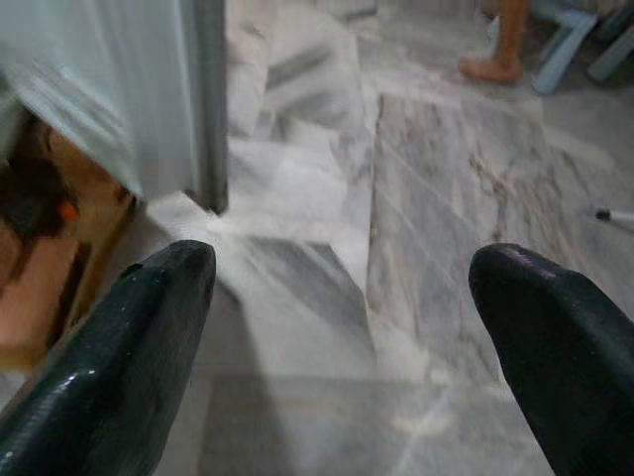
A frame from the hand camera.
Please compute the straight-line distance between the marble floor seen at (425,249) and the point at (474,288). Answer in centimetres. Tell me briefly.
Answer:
Straight line: 93.6 centimeters.
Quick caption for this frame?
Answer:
A blurry wrist-camera view of a gripper over a veined stone-look floor, with someone's bare foot in the background.
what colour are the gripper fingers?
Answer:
Black, maybe very dark green
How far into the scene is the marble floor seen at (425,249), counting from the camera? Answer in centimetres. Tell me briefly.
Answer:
It's roughly 101.4 centimeters from the lens.
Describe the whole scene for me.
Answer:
The camera looks down at a floor of grey and white veined slabs, with two dark gripper fingers reaching in from the left and right edges. At the upper left there's a pale upright panel or post with some brown items beside it. A person's bare foot and some bluish-grey legs, maybe of a stool, show at the top right.
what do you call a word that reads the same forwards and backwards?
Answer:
It's called a palindrome.
